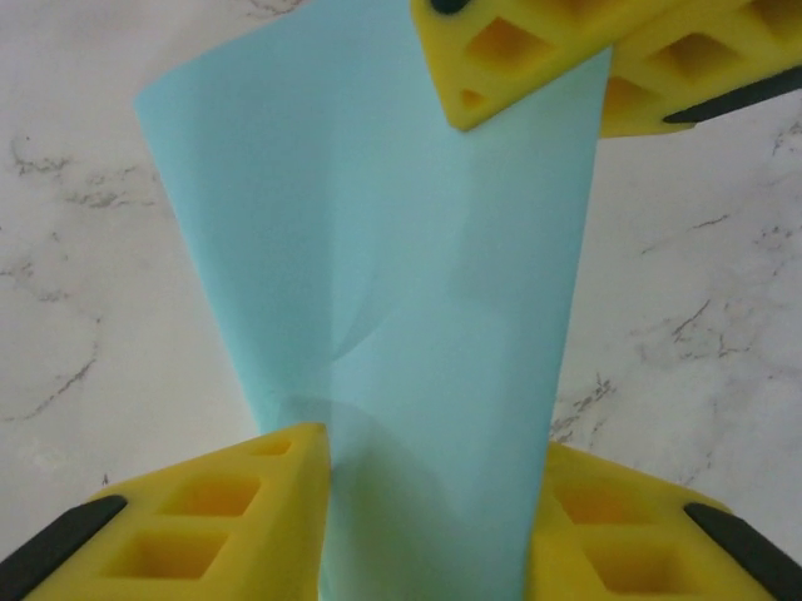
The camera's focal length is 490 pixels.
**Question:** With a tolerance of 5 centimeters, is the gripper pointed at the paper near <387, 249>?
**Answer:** yes

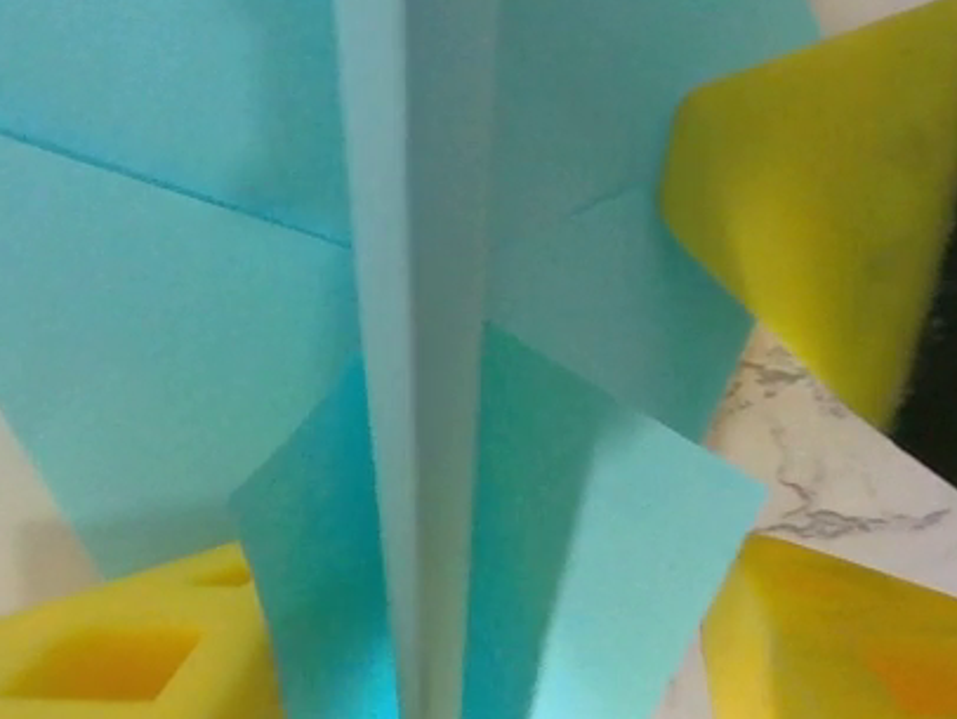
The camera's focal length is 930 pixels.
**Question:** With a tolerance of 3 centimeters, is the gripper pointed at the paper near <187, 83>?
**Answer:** no

